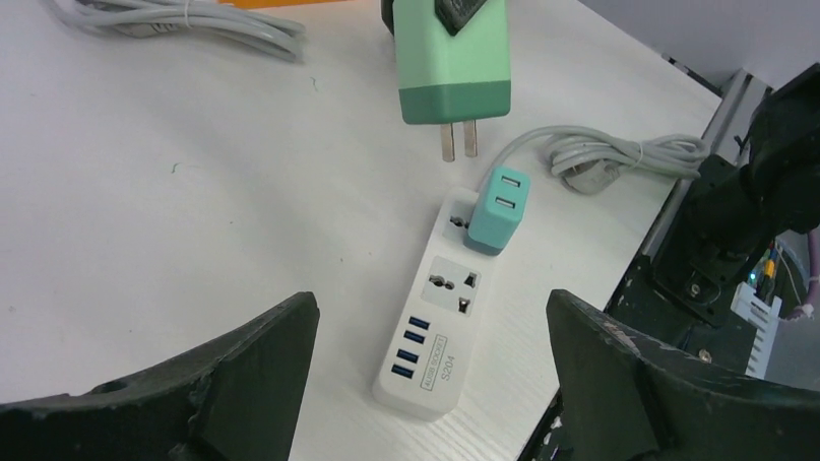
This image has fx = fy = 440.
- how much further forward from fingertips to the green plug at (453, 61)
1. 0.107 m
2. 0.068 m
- 2
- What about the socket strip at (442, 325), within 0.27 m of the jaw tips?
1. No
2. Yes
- 2
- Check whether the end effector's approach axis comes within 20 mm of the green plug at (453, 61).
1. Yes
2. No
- 2
